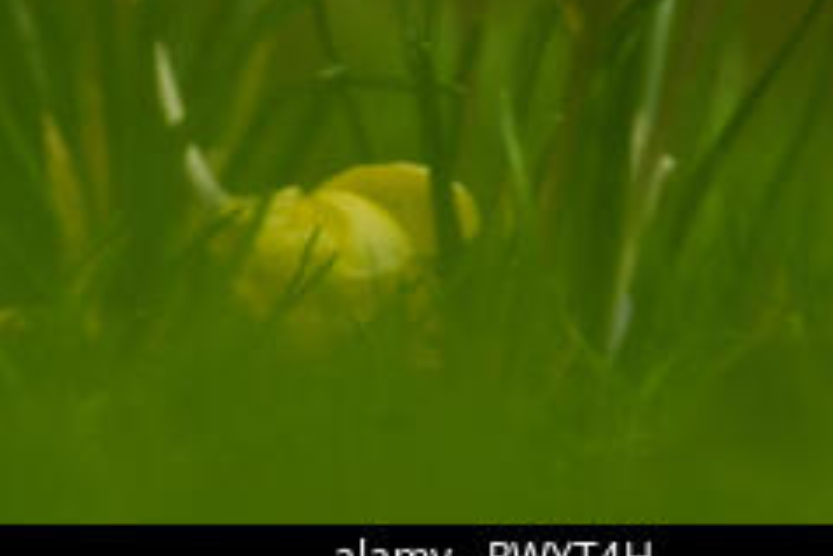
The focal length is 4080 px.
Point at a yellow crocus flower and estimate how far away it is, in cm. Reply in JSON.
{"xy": [341, 246], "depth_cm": 49.3}
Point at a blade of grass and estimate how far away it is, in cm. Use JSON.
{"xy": [754, 99], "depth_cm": 48.5}
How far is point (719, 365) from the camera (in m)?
0.50
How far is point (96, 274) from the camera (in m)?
0.49
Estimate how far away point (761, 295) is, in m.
0.52
